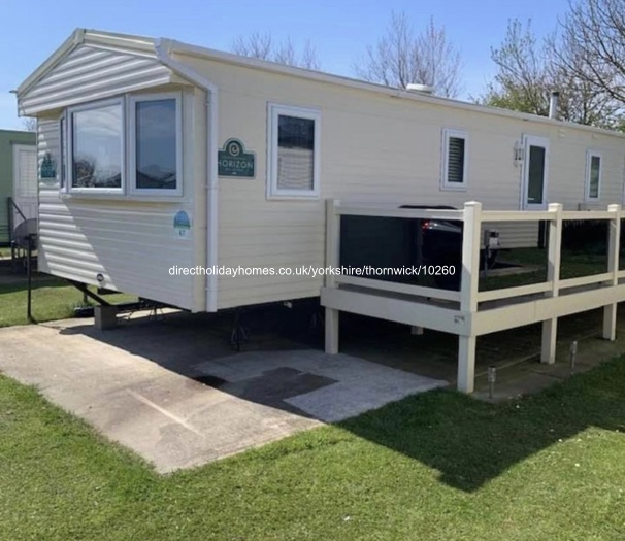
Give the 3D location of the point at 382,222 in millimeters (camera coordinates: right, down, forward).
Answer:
(663, -462, 5906)

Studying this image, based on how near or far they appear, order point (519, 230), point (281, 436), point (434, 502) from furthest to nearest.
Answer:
point (519, 230)
point (281, 436)
point (434, 502)

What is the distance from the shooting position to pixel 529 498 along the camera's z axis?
128 inches

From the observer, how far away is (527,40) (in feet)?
57.6

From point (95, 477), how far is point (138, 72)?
3.43 meters

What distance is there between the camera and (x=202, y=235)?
5.10 m

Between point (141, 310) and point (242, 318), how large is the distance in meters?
1.77

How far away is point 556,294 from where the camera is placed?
19.0 feet

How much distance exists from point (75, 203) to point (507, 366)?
15.6 feet

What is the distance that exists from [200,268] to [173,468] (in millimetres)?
1989

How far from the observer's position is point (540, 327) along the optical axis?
745 centimetres

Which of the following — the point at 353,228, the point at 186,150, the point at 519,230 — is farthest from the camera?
the point at 519,230

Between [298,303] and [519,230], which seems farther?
[519,230]

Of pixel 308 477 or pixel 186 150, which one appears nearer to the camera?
pixel 308 477

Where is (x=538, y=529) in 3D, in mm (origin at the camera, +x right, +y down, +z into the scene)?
(1082, 1237, 2965)

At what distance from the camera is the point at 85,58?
6.10 m

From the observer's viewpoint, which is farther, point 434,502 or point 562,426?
point 562,426

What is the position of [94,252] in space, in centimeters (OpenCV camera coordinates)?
(-230, -18, 654)

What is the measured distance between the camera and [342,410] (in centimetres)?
448

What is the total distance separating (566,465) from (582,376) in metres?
1.94

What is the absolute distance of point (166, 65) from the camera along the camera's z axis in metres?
4.81

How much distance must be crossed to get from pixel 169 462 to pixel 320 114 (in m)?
3.57

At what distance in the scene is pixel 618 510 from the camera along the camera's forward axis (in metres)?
3.14
